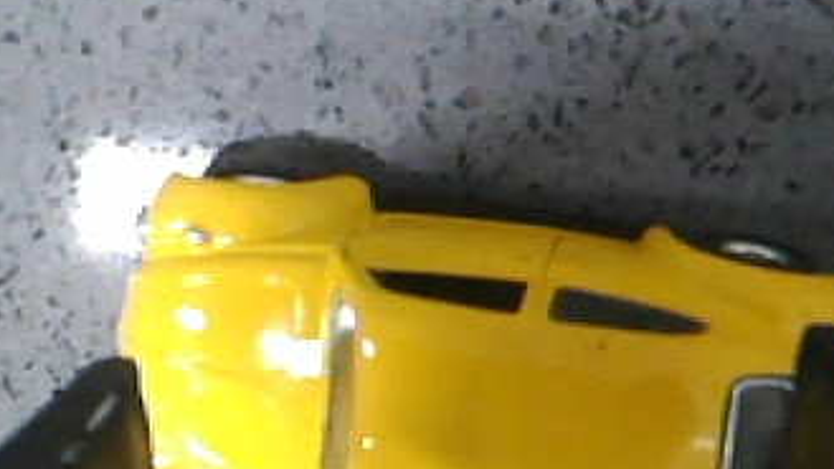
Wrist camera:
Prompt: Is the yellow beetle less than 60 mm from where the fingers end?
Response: Yes.

